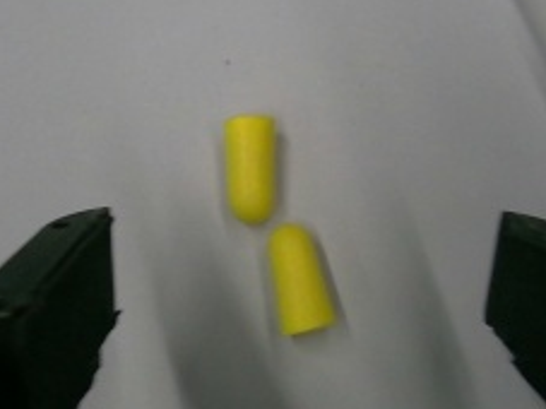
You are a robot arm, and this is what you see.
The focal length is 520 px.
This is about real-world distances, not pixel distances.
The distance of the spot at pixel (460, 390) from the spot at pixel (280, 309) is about 0.044 m.
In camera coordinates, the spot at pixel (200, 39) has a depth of 0.139 m.
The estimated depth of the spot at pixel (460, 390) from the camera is 0.118 m.
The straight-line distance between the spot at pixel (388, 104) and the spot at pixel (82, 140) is 0.079 m.
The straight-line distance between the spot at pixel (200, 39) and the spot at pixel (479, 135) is 0.076 m.
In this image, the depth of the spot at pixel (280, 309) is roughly 0.115 m.
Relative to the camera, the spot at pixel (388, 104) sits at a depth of 0.134 m.
